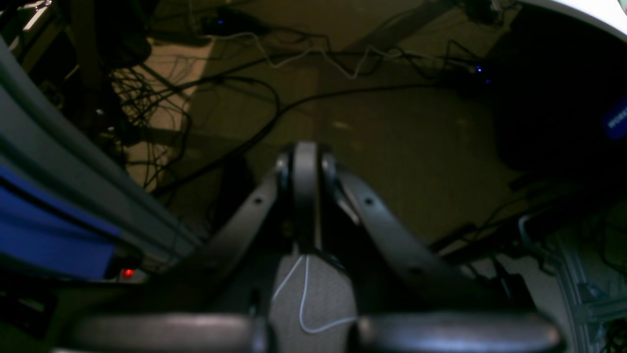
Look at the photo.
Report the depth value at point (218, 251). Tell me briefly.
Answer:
Its depth is about 2.4 inches.
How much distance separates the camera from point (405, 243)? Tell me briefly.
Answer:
The camera is 2.5 inches from point (405, 243).
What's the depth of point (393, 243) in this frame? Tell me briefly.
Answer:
Maybe 2.5 inches.
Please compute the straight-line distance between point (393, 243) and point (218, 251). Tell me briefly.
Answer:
1.6 inches or so.
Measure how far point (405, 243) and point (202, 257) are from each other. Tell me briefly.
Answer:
That's roughly 1.9 inches.
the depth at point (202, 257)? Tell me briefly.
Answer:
2.4 inches, roughly.
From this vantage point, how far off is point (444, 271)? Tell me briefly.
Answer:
Depth: 2.2 inches.
